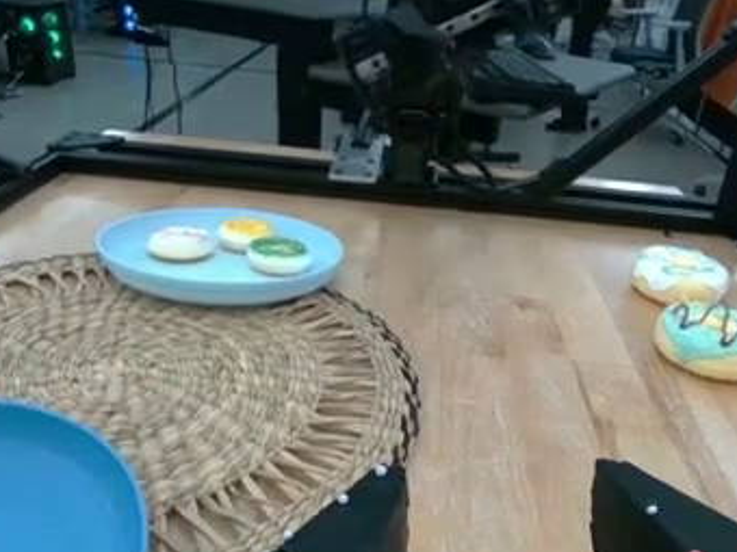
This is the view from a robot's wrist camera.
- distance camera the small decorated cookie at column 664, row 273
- approximately 59.0 centimetres
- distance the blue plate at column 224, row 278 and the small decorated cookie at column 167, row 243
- approximately 5.7 centimetres
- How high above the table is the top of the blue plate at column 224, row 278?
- approximately 2.7 centimetres
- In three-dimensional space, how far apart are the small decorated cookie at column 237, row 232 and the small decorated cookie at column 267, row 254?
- approximately 4.4 centimetres
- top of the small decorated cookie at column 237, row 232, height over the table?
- approximately 2.4 centimetres
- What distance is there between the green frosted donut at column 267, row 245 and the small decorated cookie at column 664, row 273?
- approximately 32.8 centimetres
